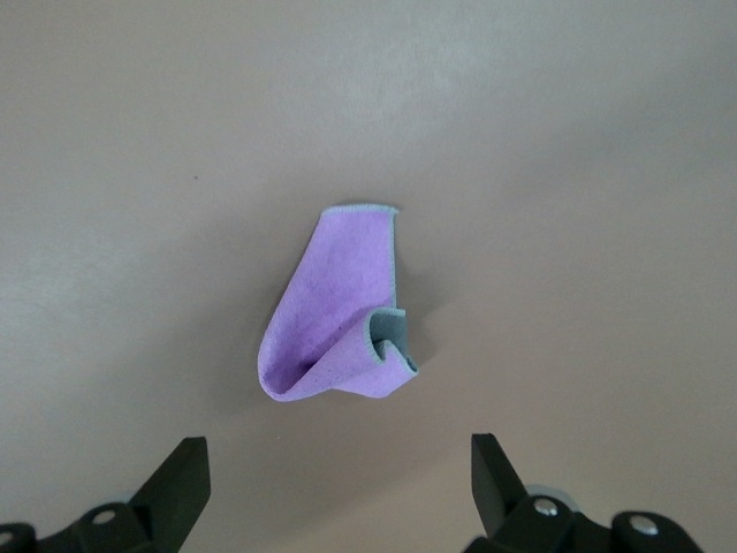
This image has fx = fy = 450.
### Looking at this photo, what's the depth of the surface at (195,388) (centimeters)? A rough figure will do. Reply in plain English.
The scene depth at the surface at (195,388) is 40 cm.

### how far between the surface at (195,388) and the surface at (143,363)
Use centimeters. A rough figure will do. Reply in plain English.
The distance from the surface at (195,388) to the surface at (143,363) is 5 cm.

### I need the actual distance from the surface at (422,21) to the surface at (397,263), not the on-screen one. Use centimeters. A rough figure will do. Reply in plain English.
The real-world distance between the surface at (422,21) and the surface at (397,263) is approximately 18 cm.

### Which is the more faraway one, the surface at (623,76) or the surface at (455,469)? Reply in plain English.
Of the surface at (623,76) and the surface at (455,469), the one with the larger depth is the surface at (455,469).

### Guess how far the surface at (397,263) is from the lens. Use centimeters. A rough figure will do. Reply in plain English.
The estimated depth of the surface at (397,263) from the camera is 38 cm.

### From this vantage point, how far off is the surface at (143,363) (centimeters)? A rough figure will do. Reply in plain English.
Measured from the camera, the surface at (143,363) is 39 cm away.

